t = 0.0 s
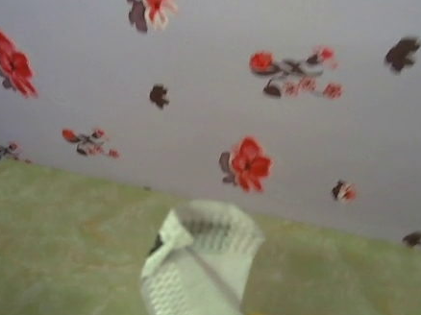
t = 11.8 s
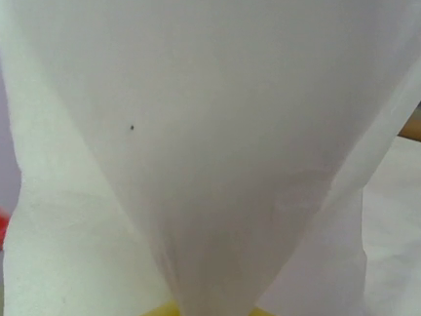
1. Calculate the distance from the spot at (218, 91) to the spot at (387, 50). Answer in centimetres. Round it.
6 centimeters
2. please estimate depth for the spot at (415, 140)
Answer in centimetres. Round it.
40 centimeters
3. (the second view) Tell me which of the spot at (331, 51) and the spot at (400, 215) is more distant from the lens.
The spot at (400, 215)
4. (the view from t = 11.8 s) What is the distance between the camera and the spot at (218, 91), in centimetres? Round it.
12 centimeters
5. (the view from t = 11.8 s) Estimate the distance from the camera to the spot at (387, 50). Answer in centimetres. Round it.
12 centimeters
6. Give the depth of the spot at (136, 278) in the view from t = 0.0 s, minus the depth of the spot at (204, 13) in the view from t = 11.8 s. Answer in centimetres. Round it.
47 centimeters
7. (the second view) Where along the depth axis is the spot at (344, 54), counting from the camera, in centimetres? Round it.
12 centimeters
